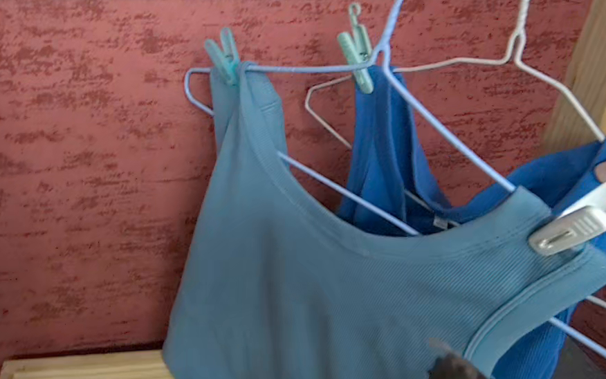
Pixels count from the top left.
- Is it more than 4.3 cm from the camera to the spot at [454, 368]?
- Yes.
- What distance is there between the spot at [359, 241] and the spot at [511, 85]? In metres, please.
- 0.373 m.
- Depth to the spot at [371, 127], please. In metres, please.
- 0.463 m.
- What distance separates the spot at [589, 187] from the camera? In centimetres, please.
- 32.3 cm.
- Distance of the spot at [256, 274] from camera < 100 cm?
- Yes.
